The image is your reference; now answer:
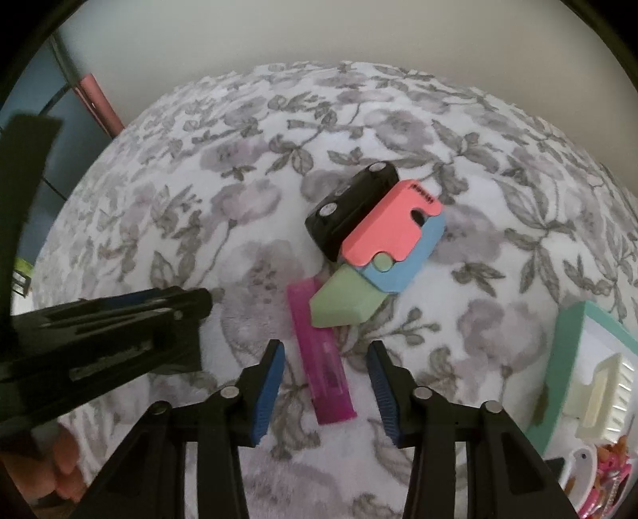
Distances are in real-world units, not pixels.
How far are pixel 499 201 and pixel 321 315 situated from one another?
0.526 feet

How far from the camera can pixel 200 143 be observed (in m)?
0.245

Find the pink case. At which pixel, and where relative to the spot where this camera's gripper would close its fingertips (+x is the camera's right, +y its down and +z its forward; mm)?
(323,359), offset (-1, 3, -10)

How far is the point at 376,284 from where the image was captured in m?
0.123

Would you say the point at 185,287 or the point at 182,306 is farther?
the point at 185,287

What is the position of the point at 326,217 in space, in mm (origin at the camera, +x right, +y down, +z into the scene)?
(2, -34, 128)

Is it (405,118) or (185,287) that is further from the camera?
(405,118)

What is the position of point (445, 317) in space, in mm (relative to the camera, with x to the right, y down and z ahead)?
(70, 21, 129)

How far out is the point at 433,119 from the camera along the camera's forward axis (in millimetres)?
195

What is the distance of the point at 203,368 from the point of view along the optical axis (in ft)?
0.454

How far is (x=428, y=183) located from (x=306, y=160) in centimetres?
10.2

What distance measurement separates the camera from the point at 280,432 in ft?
0.388

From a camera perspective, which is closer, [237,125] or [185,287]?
[185,287]

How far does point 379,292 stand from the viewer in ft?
0.414

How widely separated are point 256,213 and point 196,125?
24.6 centimetres

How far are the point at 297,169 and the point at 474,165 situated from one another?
0.504 ft

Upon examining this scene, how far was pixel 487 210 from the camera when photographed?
147 millimetres

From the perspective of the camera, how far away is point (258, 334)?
142mm
